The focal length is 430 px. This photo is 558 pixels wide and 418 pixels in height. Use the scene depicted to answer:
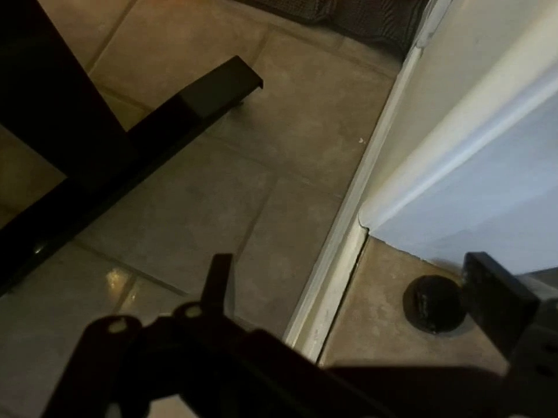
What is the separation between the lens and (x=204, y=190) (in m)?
0.839

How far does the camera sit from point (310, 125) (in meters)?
0.885

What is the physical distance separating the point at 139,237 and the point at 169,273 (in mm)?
93

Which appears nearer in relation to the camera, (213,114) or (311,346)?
(311,346)

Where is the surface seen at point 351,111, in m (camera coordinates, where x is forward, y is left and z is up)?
(0.897, -0.152, 0.205)

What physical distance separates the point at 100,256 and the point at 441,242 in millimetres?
632

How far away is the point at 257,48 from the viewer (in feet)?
3.020

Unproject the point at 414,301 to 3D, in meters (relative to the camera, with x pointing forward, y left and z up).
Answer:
(0.434, -0.137, -0.093)

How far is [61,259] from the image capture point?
2.597 feet

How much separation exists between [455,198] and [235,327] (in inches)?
9.35

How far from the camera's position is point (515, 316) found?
12.8 centimetres

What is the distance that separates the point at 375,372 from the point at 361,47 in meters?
0.941

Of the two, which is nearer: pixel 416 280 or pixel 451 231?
pixel 451 231

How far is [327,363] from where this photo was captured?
1.415 ft

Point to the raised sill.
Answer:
(332, 285)

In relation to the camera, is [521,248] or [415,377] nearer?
[415,377]

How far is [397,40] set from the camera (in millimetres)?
948

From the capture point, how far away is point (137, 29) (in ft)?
2.990
